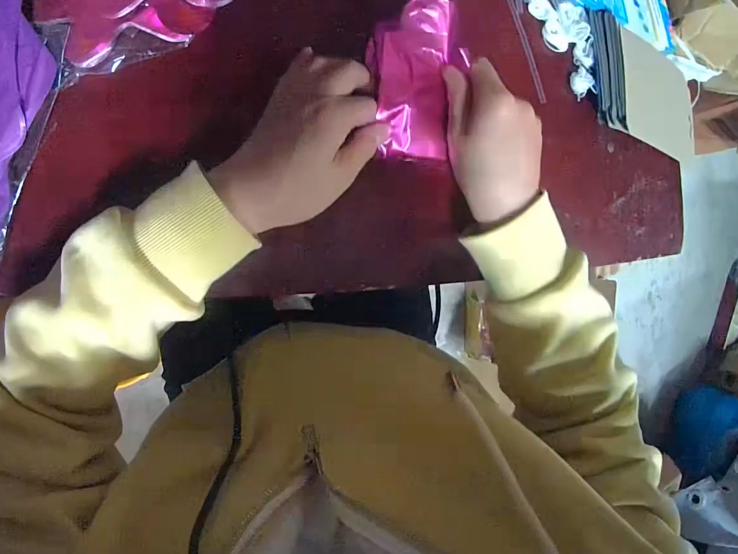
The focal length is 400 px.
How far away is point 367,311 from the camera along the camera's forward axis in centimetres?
32.6

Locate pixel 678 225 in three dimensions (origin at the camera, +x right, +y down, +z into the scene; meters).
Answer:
(0.390, -0.048, 0.378)

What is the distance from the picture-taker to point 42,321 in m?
0.16

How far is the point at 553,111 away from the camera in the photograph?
310mm

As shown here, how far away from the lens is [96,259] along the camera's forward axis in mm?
169

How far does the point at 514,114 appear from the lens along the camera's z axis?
22.6cm

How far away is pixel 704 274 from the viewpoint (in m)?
1.27

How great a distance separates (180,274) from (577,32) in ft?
1.30

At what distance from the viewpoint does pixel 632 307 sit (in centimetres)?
115.4

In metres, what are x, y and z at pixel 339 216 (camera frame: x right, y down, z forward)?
(-0.023, -0.046, 0.299)

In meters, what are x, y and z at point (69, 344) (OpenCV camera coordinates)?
(-0.154, 0.041, 0.161)

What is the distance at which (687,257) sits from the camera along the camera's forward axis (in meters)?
1.21

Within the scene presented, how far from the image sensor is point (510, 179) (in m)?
0.24
